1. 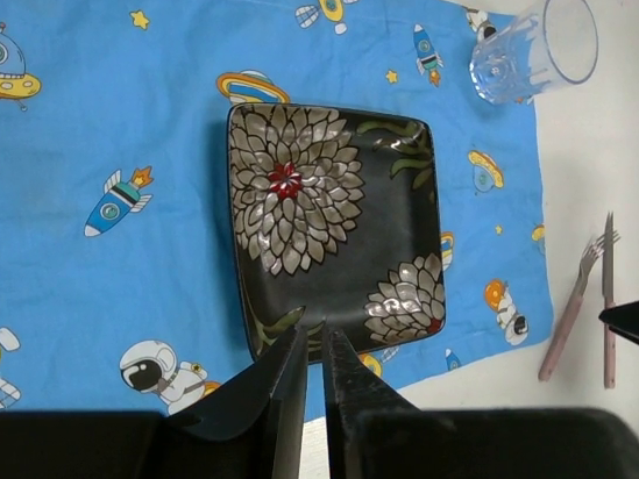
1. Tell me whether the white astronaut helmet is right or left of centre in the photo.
Left.
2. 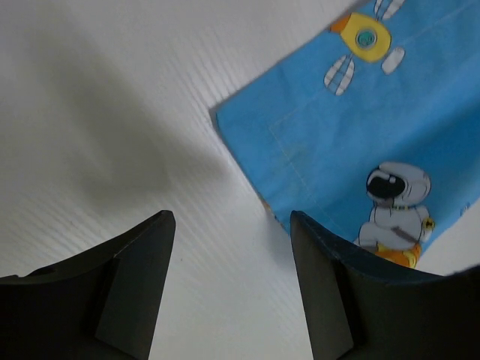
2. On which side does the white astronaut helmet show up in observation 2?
Right.
